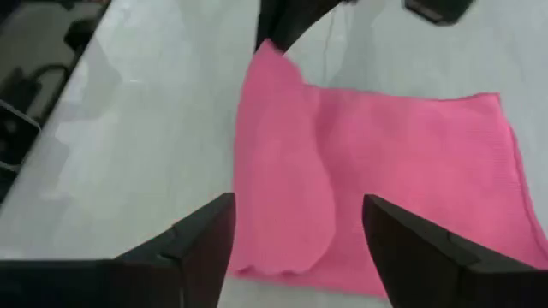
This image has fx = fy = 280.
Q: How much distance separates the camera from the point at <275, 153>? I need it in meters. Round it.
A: Approximately 0.20 meters.
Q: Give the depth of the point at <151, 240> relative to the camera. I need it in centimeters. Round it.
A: Approximately 7 centimeters.
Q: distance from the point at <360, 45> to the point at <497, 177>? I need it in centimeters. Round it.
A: Approximately 16 centimeters.
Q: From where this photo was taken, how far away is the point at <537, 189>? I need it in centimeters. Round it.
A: Approximately 19 centimeters.
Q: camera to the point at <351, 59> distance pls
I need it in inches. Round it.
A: Approximately 10 inches.
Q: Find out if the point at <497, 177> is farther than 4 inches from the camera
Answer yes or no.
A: Yes.
